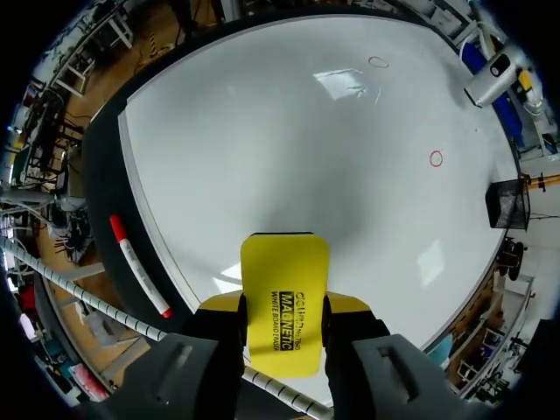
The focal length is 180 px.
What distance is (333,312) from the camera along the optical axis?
75mm

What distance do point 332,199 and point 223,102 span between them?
0.159 m

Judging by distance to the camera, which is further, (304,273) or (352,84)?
(352,84)

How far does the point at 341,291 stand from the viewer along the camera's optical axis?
17.1 cm

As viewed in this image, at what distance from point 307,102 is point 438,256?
0.253 metres

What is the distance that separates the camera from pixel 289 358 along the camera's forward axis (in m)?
0.087

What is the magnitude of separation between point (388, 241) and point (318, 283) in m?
0.126

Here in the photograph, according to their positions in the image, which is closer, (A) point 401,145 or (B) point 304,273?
(B) point 304,273

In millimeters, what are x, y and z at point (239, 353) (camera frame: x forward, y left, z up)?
(57, 18, -56)

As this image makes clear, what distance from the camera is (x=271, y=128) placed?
17.3 centimetres

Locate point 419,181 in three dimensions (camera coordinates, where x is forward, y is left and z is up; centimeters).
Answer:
(17.7, -16.3, 3.9)

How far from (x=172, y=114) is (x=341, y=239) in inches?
9.47

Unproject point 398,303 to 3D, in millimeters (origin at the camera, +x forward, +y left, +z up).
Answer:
(173, -138, -107)

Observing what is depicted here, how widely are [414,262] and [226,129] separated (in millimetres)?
260

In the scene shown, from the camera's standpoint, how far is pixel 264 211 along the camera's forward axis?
17.1 centimetres

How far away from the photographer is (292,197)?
172 millimetres

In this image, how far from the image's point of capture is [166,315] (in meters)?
0.161

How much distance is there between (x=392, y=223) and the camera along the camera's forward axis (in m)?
0.174

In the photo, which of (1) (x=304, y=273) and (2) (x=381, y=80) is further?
(2) (x=381, y=80)

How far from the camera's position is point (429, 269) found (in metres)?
0.175

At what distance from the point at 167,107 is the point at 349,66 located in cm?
24.4
